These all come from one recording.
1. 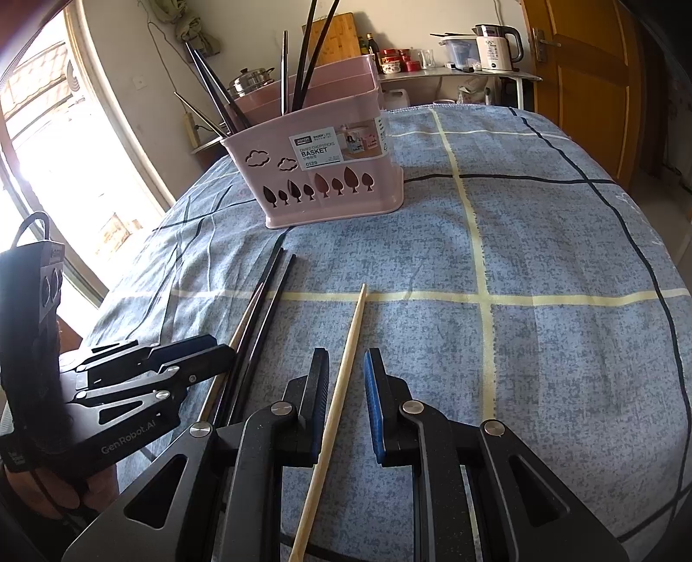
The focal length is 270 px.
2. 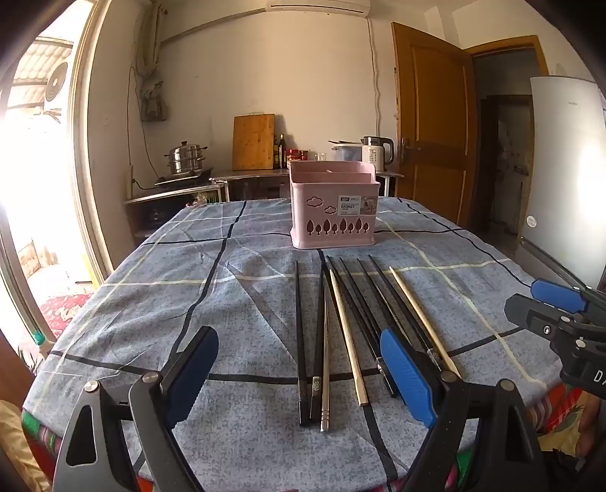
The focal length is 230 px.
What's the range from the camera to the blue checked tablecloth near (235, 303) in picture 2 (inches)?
10.1
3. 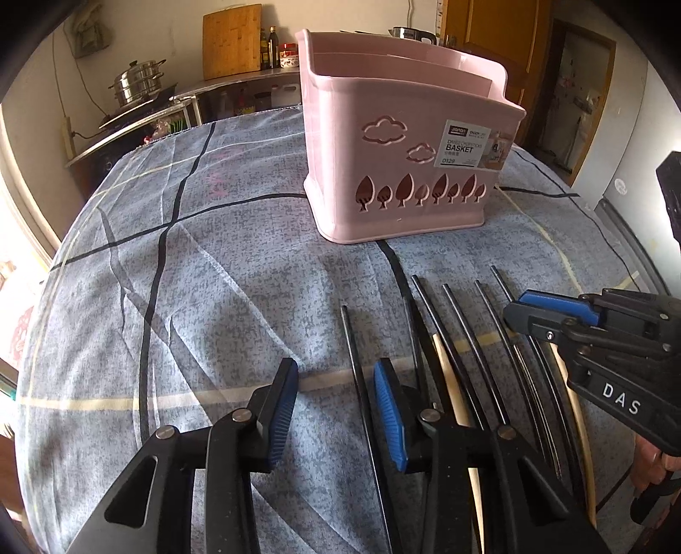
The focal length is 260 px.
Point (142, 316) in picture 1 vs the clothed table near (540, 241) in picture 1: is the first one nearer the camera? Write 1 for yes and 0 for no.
0
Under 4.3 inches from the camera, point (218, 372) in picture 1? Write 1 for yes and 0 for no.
0
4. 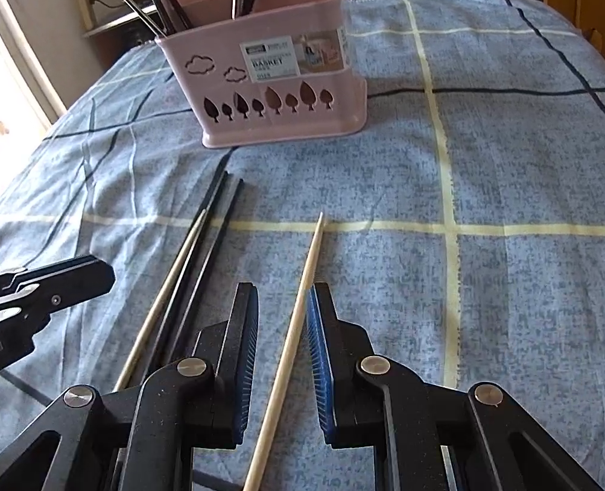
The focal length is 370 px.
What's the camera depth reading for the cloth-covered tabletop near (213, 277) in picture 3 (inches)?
6.1
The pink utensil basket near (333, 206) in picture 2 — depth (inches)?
14.4
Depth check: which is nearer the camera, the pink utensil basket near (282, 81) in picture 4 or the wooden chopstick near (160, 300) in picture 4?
wooden chopstick
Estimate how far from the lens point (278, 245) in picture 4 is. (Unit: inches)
8.9
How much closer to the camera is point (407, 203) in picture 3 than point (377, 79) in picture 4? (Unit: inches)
6.2
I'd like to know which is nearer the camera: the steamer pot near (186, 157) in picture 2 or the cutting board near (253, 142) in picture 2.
steamer pot
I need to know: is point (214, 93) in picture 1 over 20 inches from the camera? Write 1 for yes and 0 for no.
0
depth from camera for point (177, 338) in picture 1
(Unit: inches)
8.0
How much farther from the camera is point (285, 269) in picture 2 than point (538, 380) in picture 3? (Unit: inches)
8.1
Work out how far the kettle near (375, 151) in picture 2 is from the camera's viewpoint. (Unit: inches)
49.4
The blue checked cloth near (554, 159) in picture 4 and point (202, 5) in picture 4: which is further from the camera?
point (202, 5) in picture 4
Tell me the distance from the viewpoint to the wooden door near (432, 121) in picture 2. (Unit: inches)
48.5
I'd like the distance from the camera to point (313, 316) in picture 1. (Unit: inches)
7.0
